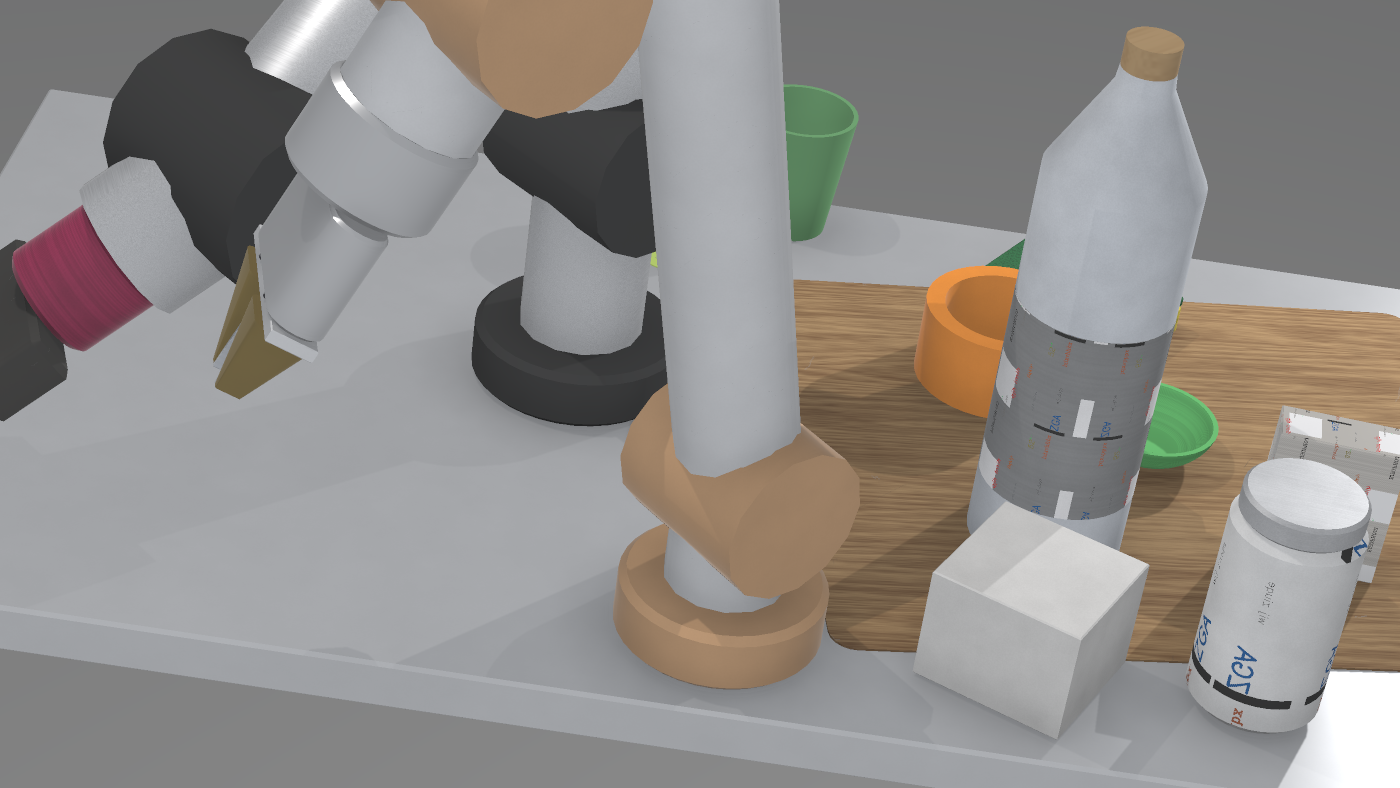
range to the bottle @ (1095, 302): 1.57 m
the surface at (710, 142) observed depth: 1.36 m
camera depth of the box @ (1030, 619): 1.52 m
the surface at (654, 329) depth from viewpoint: 1.77 m
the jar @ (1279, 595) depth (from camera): 1.52 m
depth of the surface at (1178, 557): 1.70 m
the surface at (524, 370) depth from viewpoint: 1.72 m
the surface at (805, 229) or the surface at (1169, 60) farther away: the surface at (805, 229)
